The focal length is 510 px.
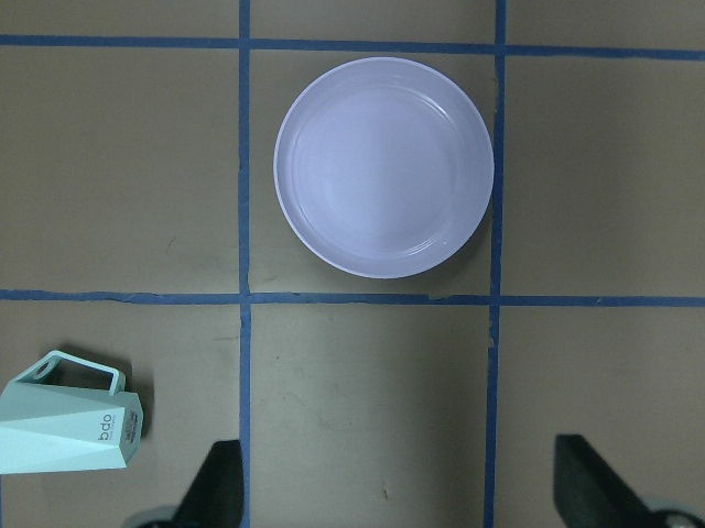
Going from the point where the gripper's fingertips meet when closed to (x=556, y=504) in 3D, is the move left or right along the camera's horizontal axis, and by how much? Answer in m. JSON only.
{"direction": "right", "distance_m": 0.045}

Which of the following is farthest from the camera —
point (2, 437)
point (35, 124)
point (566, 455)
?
point (35, 124)

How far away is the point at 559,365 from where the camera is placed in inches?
19.94

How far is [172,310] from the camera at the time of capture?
49.5 cm

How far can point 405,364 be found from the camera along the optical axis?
0.50 meters

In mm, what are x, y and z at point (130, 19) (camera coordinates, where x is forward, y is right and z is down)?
(480, -212, -233)

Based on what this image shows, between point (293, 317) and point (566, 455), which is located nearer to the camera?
point (566, 455)

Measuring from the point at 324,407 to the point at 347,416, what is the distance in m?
0.02

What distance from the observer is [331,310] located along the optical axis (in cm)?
49.9

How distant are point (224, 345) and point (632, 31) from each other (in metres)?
0.50

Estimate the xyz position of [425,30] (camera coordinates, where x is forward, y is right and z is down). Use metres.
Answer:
(0.487, 0.067, -0.225)

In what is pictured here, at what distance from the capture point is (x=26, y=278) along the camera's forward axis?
0.49m

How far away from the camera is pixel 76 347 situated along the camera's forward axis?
1.623 ft

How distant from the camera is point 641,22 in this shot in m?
0.49

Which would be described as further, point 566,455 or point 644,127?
point 644,127

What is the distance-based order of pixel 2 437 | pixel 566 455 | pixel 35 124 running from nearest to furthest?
pixel 566 455
pixel 2 437
pixel 35 124

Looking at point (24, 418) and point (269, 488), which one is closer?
point (24, 418)

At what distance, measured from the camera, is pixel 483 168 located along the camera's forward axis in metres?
0.47

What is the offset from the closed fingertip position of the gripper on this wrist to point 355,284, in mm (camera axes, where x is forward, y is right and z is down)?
(338, -13, -40)

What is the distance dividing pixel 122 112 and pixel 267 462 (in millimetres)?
366

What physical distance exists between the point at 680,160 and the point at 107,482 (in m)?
0.65

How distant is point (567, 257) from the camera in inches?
19.73

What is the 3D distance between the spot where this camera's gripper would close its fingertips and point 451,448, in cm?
37.8

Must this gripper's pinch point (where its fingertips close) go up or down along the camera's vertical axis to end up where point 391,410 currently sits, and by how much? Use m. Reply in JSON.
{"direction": "down", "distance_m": 0.086}

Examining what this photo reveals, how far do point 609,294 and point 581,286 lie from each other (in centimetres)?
3.0

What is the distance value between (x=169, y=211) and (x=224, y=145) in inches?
3.25

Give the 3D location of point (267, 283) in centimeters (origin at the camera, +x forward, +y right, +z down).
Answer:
(49.6, -8.6, 1.7)
